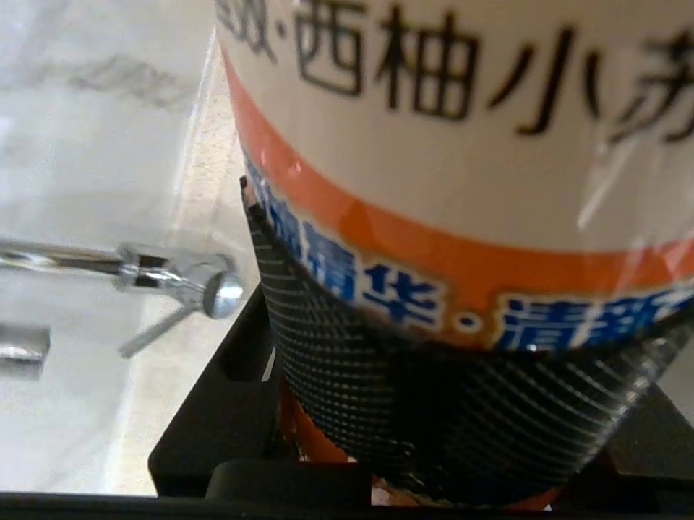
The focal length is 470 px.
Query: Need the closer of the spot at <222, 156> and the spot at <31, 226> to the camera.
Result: spot at <31, 226>
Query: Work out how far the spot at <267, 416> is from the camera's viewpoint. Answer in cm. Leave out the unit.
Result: 8.1
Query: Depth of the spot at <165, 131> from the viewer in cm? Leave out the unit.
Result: 48.0
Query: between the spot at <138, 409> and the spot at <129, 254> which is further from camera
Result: spot at <138, 409>
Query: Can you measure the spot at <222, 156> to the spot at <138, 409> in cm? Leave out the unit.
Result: 29.8
